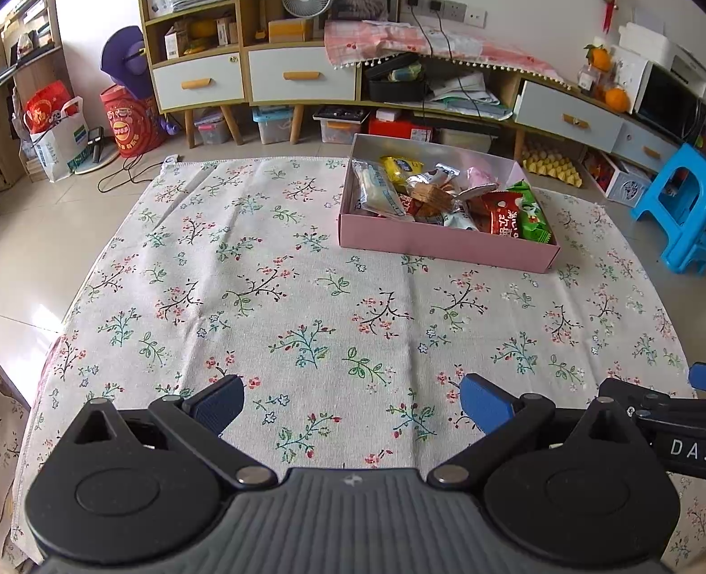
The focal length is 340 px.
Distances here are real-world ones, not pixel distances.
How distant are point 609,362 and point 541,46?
4.196ft

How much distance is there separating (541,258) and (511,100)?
0.896 m

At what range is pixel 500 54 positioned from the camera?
0.811 m

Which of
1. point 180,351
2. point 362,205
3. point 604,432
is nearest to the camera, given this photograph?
point 604,432

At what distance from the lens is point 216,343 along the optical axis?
0.266 m

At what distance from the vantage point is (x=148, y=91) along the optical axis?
94.7 centimetres

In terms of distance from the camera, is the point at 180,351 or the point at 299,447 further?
the point at 180,351

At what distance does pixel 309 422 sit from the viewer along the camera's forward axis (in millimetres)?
230

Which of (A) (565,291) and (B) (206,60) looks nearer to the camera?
(A) (565,291)

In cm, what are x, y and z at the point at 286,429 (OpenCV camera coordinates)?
(-4.9, 10.3, 22.5)

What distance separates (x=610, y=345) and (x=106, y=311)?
536mm

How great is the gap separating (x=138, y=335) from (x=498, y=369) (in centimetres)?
32.9

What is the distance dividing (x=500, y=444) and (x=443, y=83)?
1158 mm

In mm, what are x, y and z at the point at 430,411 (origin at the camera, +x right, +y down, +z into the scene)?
(59, 94, 238)

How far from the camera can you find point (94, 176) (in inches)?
42.47

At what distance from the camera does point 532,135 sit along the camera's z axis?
116.4cm

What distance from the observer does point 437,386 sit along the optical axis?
0.253m

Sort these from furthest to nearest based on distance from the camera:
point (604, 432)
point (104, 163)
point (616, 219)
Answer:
point (104, 163)
point (616, 219)
point (604, 432)

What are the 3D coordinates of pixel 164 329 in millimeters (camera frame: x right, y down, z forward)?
(-173, 38, 270)

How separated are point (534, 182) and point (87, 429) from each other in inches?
50.93

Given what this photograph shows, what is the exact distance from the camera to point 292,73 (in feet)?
2.931

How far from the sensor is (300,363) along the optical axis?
260 millimetres
